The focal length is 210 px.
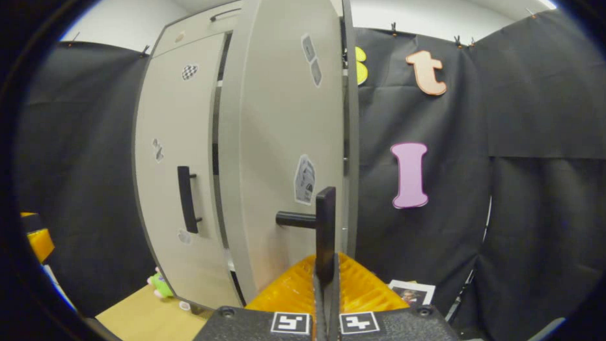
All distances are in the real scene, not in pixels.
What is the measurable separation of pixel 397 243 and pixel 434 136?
253 mm

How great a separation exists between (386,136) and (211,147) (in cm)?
30.4

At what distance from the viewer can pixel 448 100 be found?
1.068ft

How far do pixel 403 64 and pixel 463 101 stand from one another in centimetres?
15.8

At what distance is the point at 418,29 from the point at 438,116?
10.64 inches

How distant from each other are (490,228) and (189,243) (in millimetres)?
564

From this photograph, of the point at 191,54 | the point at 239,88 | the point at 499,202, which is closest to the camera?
the point at 239,88

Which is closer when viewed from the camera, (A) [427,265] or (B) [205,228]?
(B) [205,228]

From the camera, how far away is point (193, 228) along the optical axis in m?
0.159

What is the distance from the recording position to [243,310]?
63mm

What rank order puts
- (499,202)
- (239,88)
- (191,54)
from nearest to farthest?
1. (239,88)
2. (191,54)
3. (499,202)

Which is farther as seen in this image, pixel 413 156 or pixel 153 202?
pixel 413 156

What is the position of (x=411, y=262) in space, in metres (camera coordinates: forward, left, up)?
(0.359, -0.226, -0.224)

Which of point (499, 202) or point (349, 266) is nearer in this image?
point (349, 266)

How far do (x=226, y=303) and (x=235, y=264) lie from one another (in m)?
0.165

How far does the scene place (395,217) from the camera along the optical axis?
361 mm

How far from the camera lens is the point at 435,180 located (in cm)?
34.2

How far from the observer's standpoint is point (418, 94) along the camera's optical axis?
338 mm

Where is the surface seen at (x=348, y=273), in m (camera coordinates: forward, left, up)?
(0.103, -0.025, -0.067)

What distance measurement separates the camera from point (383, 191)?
0.363 metres

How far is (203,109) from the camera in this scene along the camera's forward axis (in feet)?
0.534

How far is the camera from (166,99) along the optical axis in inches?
6.57

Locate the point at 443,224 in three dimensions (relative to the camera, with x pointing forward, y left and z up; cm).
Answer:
(34.2, -28.6, -12.5)
